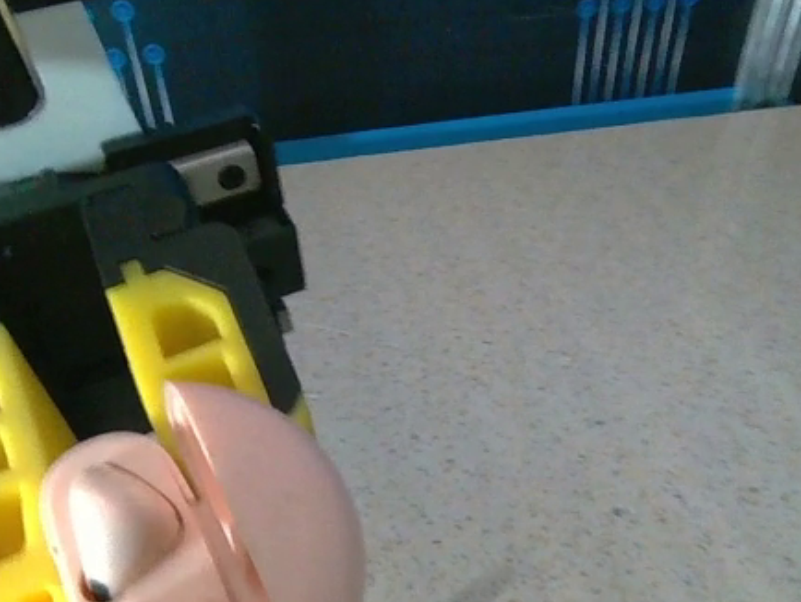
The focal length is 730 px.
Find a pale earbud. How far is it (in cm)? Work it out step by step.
Pixel: (126, 523)
Edge pixels: (115, 466), (137, 578)
Apparent size = sqrt((137 - 115)^2 + (578 - 466)^2) = 114 px
Physical size ≈ 1.6 cm
Distance = focal length * physical size / apparent size = 730 * 1.6 / 114 = 10.2 cm
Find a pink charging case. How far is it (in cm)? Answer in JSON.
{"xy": [207, 567], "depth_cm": 9.9}
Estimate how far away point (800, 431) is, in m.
0.398
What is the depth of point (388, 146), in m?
0.742
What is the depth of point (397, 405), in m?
0.428
